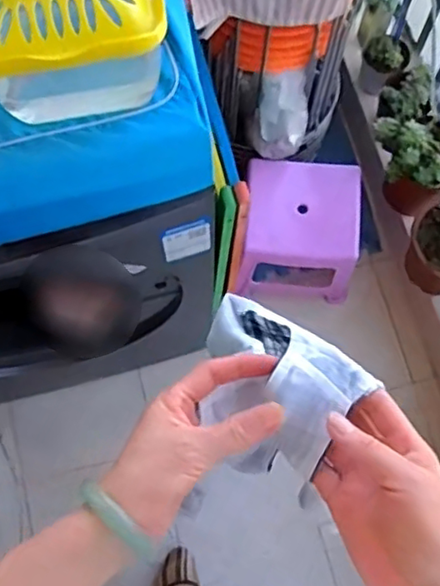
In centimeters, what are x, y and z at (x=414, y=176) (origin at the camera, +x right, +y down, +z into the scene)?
(38.4, -22.9, 125.0)

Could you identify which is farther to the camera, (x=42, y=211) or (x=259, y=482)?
(x=259, y=482)

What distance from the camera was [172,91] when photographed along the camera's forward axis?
642 millimetres

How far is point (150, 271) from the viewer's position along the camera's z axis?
926 millimetres

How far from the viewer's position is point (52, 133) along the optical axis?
24.72 inches

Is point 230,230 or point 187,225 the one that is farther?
point 230,230

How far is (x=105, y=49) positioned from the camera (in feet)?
1.810

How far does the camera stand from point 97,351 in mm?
1101

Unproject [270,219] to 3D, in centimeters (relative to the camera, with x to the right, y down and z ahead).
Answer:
(10.4, -15.1, 130.5)

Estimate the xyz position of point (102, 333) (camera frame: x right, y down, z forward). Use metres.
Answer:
(-0.204, 0.071, 1.063)

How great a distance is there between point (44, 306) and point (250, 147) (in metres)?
0.550

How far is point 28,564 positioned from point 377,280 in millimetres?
1261

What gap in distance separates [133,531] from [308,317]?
44.70 inches

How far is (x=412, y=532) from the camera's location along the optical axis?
0.330 m

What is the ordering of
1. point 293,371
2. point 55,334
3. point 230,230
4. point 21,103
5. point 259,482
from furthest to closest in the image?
1. point 259,482
2. point 55,334
3. point 230,230
4. point 21,103
5. point 293,371

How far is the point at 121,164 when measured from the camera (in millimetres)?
656

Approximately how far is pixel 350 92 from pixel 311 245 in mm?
436

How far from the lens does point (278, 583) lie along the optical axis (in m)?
1.233

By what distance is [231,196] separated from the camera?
838 millimetres

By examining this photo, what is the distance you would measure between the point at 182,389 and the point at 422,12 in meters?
1.327

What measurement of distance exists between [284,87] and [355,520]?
947mm

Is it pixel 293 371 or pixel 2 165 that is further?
pixel 2 165

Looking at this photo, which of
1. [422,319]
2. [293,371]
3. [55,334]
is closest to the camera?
[293,371]
